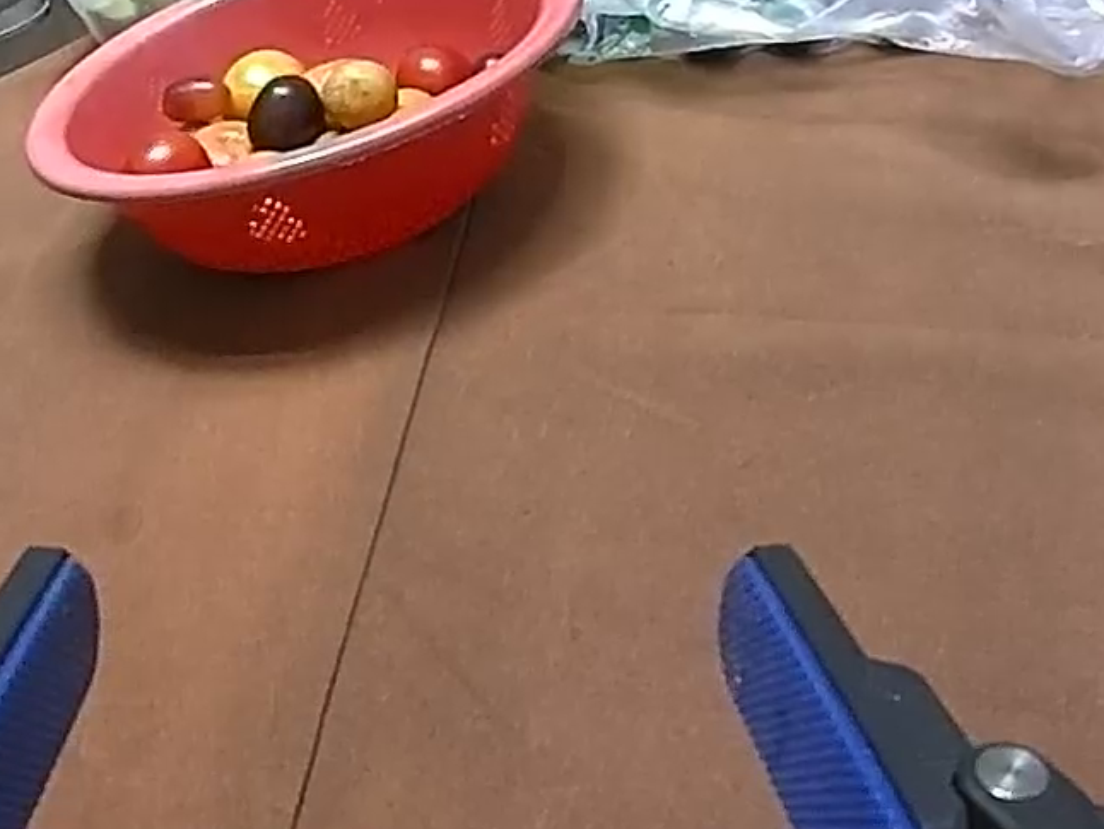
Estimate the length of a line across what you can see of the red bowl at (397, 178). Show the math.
Physical size ≈ 15.4 cm
Opposite edges: (70, 195), (566, 29)
Apparent size = sqrt((566 - 70)^2 + (195 - 29)^2) = 523 px
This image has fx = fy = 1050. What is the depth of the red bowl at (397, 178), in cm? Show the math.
Depth = focal length * physical size / apparent size = 1050 * 15.4 / 523 = 30.9 cm
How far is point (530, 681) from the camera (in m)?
0.198
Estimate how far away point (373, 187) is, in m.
0.298
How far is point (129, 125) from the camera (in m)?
0.390
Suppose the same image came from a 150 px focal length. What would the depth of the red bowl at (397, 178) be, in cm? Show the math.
Depth = focal length * physical size / apparent size = 150 * 15.4 / 523 = 4.4 cm
